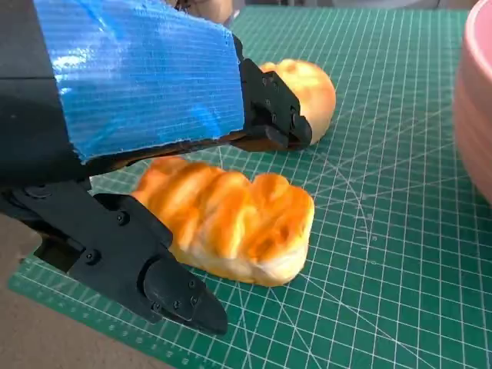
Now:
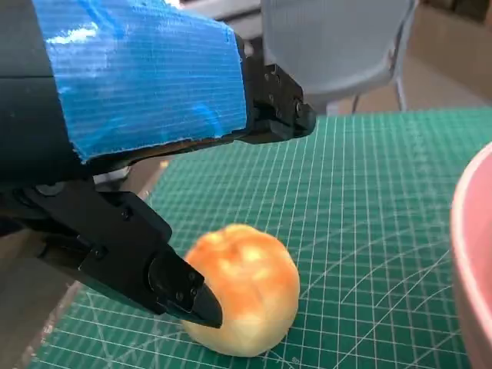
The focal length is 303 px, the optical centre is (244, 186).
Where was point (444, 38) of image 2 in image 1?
out of view
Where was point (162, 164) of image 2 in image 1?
hidden
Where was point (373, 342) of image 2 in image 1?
[382, 148]
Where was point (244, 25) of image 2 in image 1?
out of view
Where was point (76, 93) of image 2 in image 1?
on the gripper
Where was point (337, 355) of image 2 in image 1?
[354, 153]
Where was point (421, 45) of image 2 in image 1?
out of view
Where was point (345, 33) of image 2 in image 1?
out of view
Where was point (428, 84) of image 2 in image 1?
hidden
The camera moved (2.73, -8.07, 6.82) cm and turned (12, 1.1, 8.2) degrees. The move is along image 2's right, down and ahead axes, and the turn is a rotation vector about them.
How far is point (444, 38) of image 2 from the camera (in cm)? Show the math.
In image 1: out of view, so can't triangulate
Depth by eye ~ 217.0 cm
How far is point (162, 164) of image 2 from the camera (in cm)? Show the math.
In image 1: hidden, so can't triangulate
Depth by eye ~ 35.3 cm
